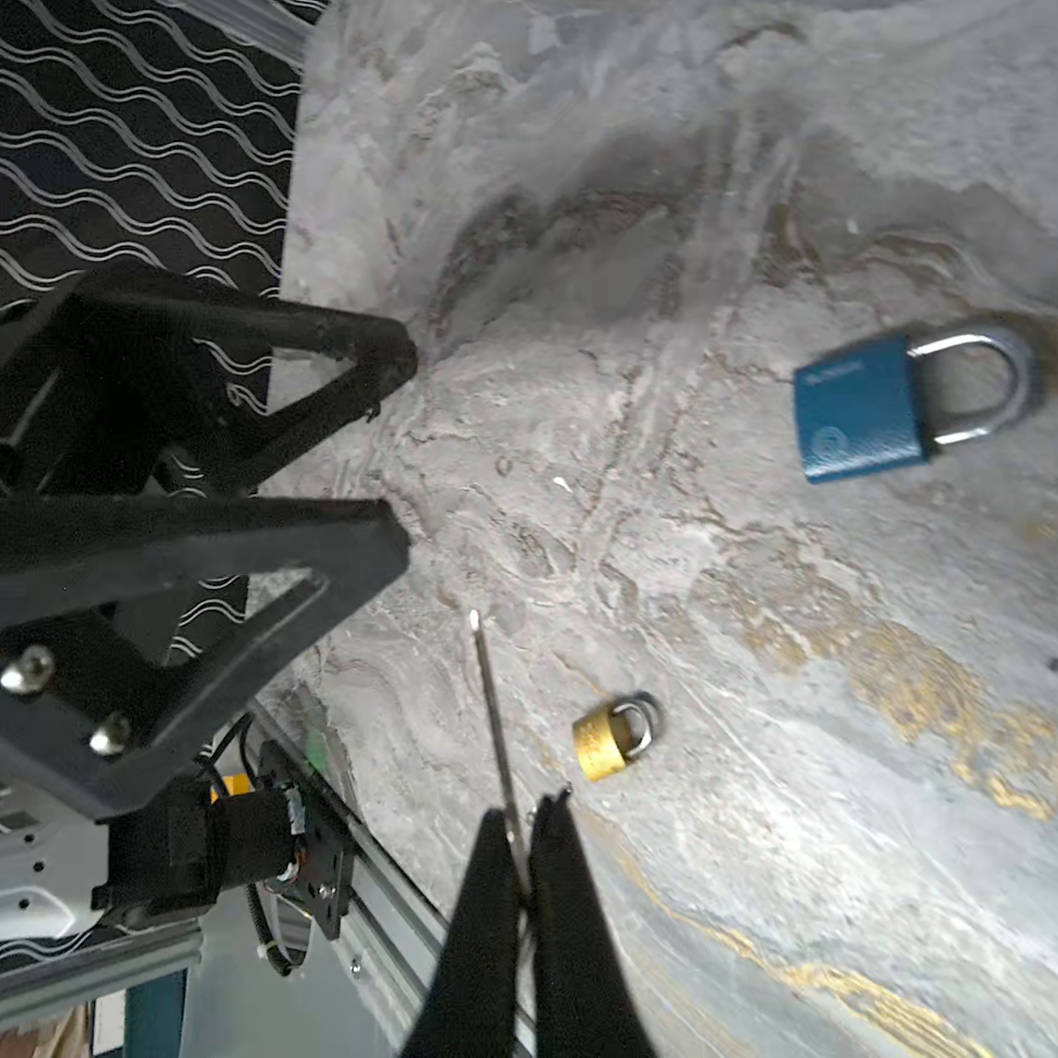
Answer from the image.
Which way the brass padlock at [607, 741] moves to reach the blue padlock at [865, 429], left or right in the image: right.
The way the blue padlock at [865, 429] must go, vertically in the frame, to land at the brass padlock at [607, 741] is down.
